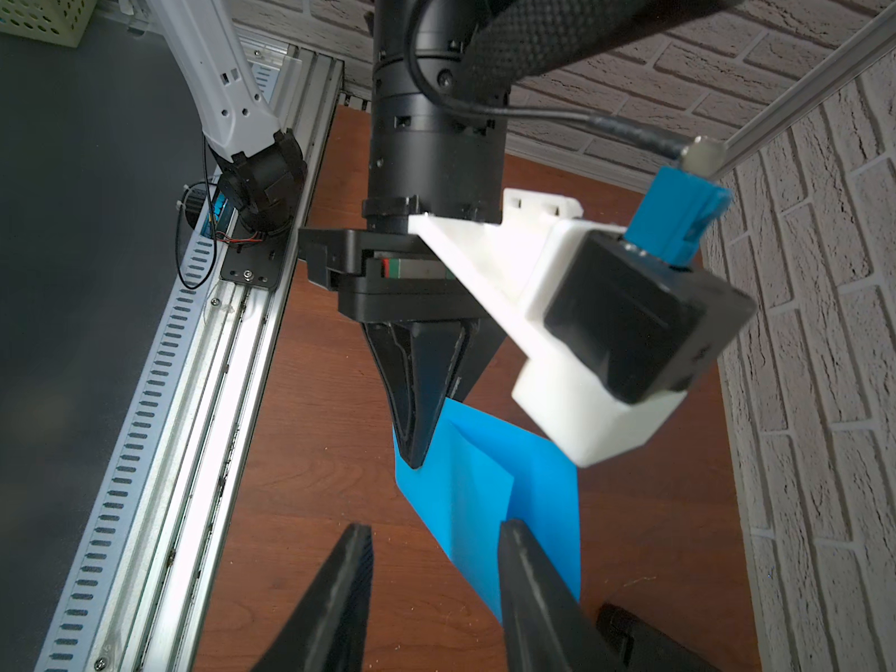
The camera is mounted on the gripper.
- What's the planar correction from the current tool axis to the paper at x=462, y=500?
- 0.8 cm to the right; 3.7 cm down.
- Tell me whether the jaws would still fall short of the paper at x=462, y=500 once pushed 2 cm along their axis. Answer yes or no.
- Yes.
